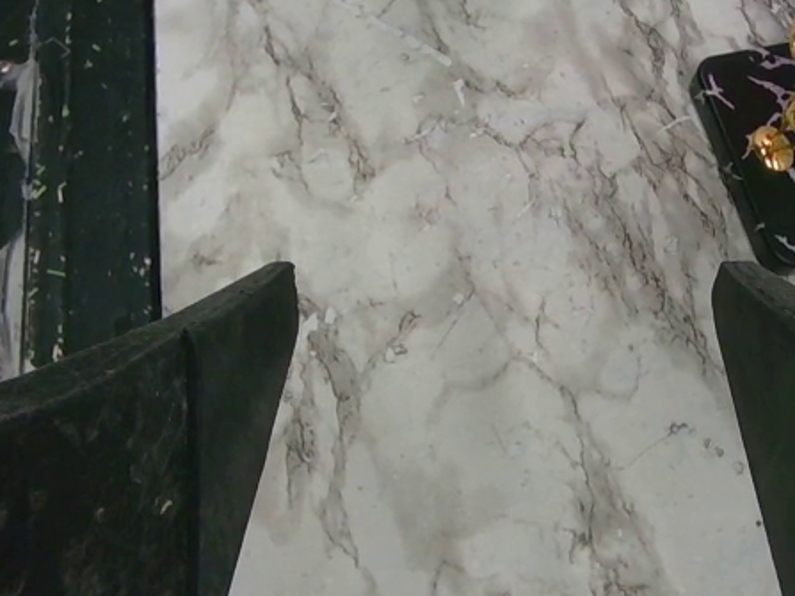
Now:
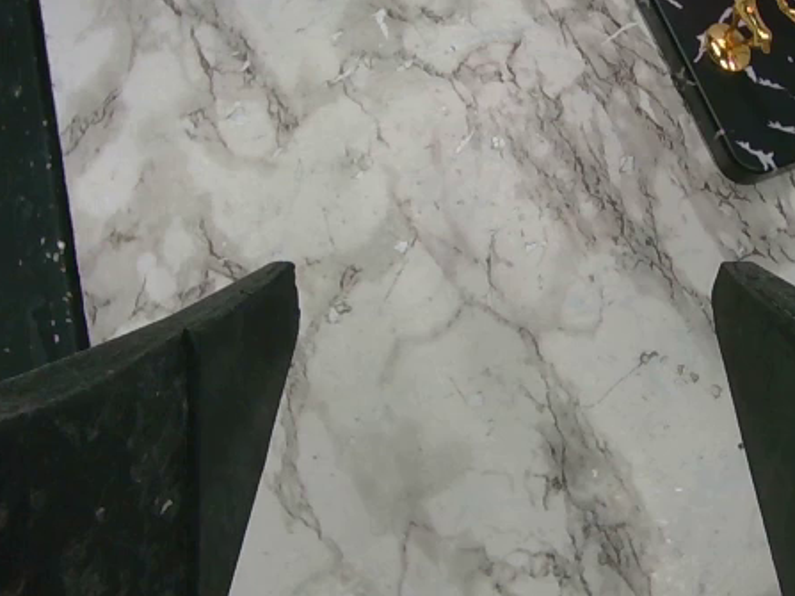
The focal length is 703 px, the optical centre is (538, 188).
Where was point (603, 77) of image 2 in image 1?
[656, 163]
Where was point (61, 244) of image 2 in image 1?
[147, 260]
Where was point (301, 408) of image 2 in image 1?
[352, 439]
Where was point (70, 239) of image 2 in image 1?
[156, 256]
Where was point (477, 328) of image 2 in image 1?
[522, 382]
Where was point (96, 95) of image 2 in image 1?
[196, 128]
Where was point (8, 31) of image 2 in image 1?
[124, 61]
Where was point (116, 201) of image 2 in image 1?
[202, 227]
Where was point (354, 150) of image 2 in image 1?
[424, 204]
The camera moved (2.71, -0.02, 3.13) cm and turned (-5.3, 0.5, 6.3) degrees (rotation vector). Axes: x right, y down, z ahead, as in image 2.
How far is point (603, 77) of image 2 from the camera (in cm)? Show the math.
Same point in image 1: (656, 163)
Lens distortion: small
Without the rotation = (656, 163) rotated by (5.3, -0.5, -6.3) degrees = (644, 85)
Shift in x = 644 − 603 = 41 px
Pixels from centre = 644 − 538 = 106 px
Depth = (focal length × move right − pixels from centre × move ahead) ÷ shift = (703 × 2.71 − 106 × 3.13) ÷ 41 = (1905.13 − 331.78) ÷ 41 = 1573.35 ÷ 41 = 38.4 cm
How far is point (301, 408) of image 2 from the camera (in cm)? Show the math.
Same point in image 1: (352, 439)
Lens distortion: small
Without the rotation = (352, 439) rotated by (5.3, -0.5, -6.3) degrees = (375, 387)
Shift in x = 375 − 301 = 74 px
Pixels from centre = 375 − 538 = -163 px
Depth = (focal length × move right − pixels from centre × move ahead) ÷ shift = (703 × 2.71 − (-163) × 3.13) ÷ 74 = (1905.13 − (-510.19)) ÷ 74 = 2415.32 ÷ 74 = 32.6 cm
